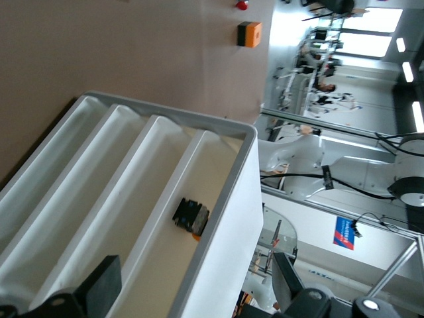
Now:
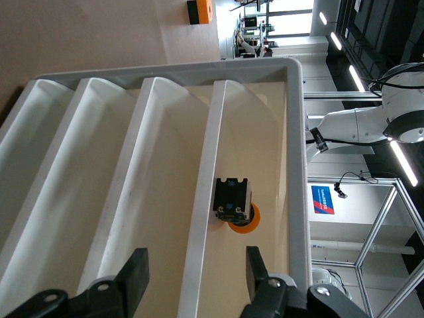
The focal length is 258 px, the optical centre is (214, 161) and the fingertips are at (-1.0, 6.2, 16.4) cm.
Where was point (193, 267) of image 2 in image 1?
[138, 248]
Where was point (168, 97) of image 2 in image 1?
[168, 129]
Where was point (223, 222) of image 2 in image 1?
[182, 229]
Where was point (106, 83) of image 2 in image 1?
[128, 110]
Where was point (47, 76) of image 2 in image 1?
[93, 94]
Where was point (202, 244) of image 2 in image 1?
[147, 237]
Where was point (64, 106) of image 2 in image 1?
[100, 117]
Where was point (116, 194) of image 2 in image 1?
[107, 193]
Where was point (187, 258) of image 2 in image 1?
[137, 242]
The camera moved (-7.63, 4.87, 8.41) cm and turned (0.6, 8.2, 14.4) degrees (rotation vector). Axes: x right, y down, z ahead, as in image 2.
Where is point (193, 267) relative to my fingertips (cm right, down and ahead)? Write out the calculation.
In image 1: (138, 248)
Lens distortion: small
Without the rotation = (138, 248) rotated by (-0.6, -8.2, -14.4) degrees = (122, 277)
Shift in x = 122 - 193 = -71 px
Pixels from centre = 122 - 214 = -92 px
Depth = (focal length · move right - pixels from centre · move ahead) / shift = (258 · (-7.63) - (-92) · 8.41) / (-71) = (-1968.54 - (-773.72)) / (-71) = -1194.82 / (-71) = 16.8 cm
Right of the camera = (x - centre x) · depth / focal length = (193 - 214) · 16.8 / 258 = -1.4 cm
Down from the camera = (y - centre y) · depth / focal length = (267 - 161) · 16.8 / 258 = 6.9 cm
Offset = (right, down, depth) - fingertips = (-1.4, 6.9, 16.8) - (-1.0, 6.2, 16.4) = (-0.4, 0.7, 0.4) cm
If I closed now, would that point be between the fingertips? yes
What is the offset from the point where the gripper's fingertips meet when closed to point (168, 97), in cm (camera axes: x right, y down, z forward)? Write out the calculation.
In image 1: (168, 129)
Lens distortion: small
Without the rotation = (168, 129) rotated by (-0.6, -8.2, -14.4) degrees = (123, 148)
Shift in y = 148 - 97 = 51 px
Pixels from centre = 148 - 161 = -13 px
Depth = (focal length · move down - pixels from centre · move ahead) / shift = (258 · 4.87 - (-13) · 8.41) / 51 = (1256.46 - (-109.33)) / 51 = 1365.79 / 51 = 26.8 cm
Right of the camera = (x - centre x) · depth / focal length = (168 - 214) · 26.8 / 258 = -4.8 cm
Down from the camera = (y - centre y) · depth / focal length = (97 - 161) · 26.8 / 258 = -6.6 cm
Offset = (right, down, depth) - fingertips = (-4.8, -6.6, 26.8) - (-1.0, 6.2, 16.4) = (-3.8, -12.8, 10.4) cm
If I closed now, would that point be between the fingertips? no
